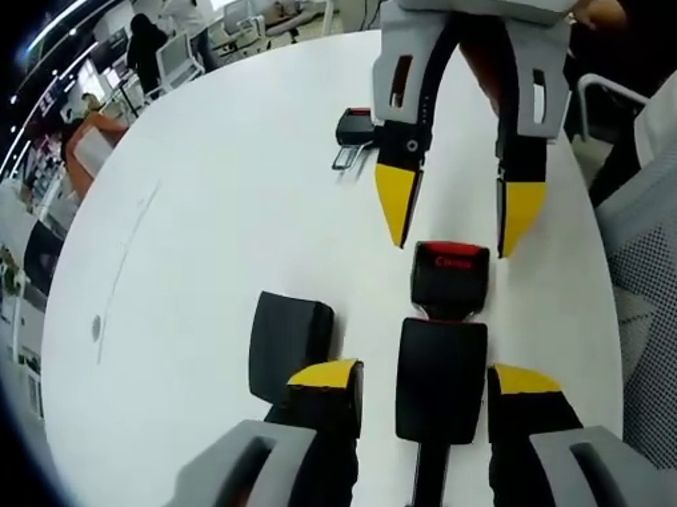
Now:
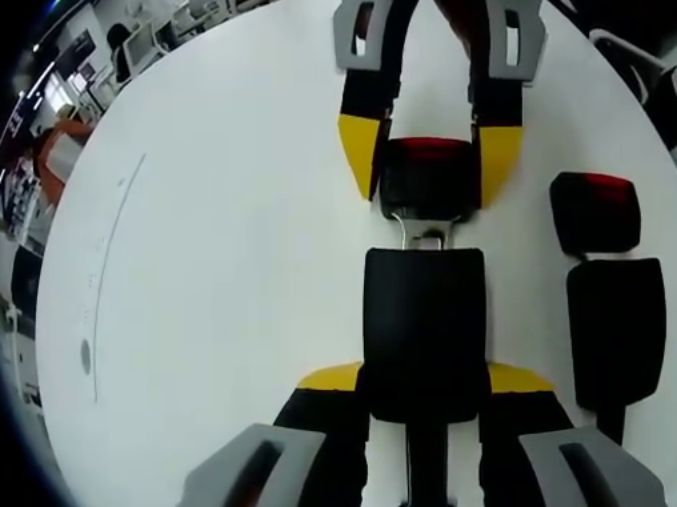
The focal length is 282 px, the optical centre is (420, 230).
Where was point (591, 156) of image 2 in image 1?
[479, 218]
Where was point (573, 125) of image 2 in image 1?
[474, 188]
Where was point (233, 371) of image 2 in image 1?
[191, 345]
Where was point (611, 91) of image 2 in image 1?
hidden
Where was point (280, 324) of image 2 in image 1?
[222, 319]
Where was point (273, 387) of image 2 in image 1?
[211, 358]
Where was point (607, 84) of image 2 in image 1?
hidden
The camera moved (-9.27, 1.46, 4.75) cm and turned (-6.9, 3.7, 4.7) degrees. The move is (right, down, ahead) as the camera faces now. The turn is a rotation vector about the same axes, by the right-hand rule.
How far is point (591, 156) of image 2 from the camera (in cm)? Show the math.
Same point in image 1: (479, 218)
Lens distortion: too large to triangulate
Depth by eye ≈ 17.3 cm
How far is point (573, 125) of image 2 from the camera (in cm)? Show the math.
Same point in image 1: (474, 188)
Lens distortion: too large to triangulate
Depth by eye ≈ 18.6 cm
